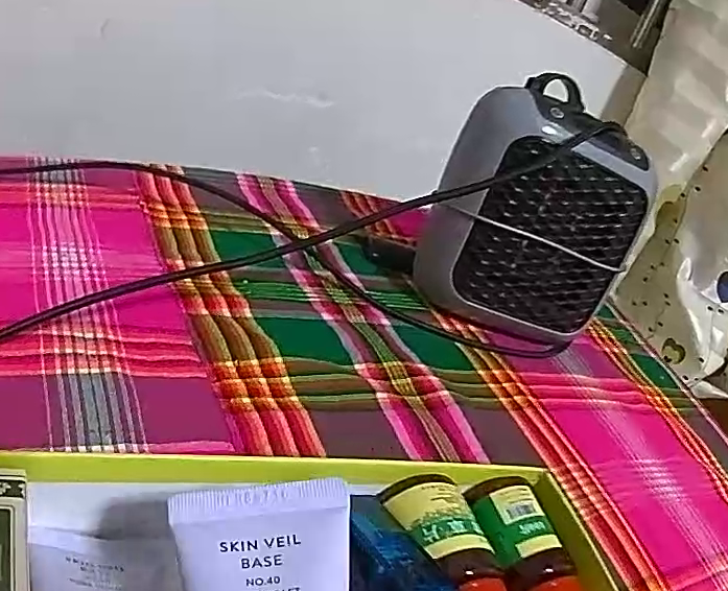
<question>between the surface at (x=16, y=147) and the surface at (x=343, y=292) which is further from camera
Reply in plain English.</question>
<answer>Of the surface at (x=16, y=147) and the surface at (x=343, y=292), the one sitting further away is the surface at (x=16, y=147).</answer>
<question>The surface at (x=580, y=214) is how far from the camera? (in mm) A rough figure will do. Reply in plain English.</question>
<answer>Along the camera's viewing axis, the surface at (x=580, y=214) is 330 mm out.</answer>
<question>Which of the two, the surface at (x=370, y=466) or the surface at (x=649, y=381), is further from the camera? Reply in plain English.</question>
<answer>Between the surface at (x=370, y=466) and the surface at (x=649, y=381), the more distant from the lens is the surface at (x=649, y=381).</answer>
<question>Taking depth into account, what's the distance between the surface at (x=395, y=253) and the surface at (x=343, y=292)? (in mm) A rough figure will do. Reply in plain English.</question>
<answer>A straight line from the surface at (x=395, y=253) to the surface at (x=343, y=292) would be 64 mm long.</answer>
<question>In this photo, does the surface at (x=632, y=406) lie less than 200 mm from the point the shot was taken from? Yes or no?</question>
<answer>No</answer>
